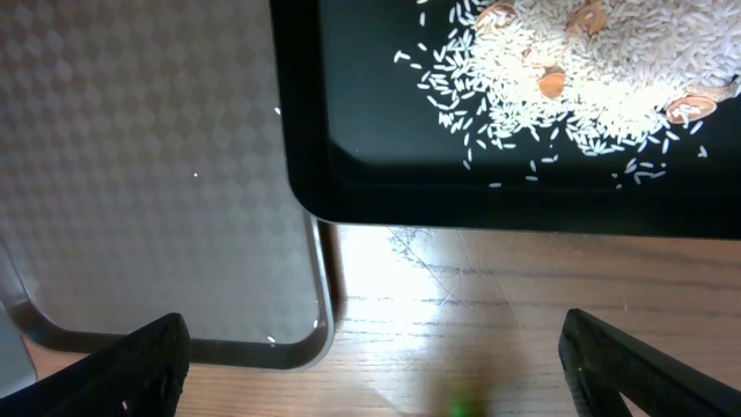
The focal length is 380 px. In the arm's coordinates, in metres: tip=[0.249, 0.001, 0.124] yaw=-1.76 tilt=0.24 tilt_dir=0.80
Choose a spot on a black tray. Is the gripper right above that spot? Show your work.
Black tray: at (382, 174)
Where the gripper would land: (411, 210)
Offset right in the picture ≈ -0.020 m
Offset up in the picture ≈ 0.014 m
Picture right, in the arm's axes = (cos(yaw), sin(yaw)) = (cos(-1.76), sin(-1.76)) = (-0.188, -0.982)
Picture up, in the arm's axes = (-sin(yaw), cos(yaw)) = (0.982, -0.188)
Move = offset right × picture right + offset up × picture up = -0.020 × (-0.188, -0.982) + 0.014 × (0.982, -0.188) = (0.018, 0.017) m
Goal = tip + move = (0.249, 0.001) + (0.018, 0.017) = (0.267, 0.018) m
Distance to move = √(0.018² + 0.017²) = 0.025 m
Lined up (within 0.02 m)? 0.025 ≥ 0.02, so no
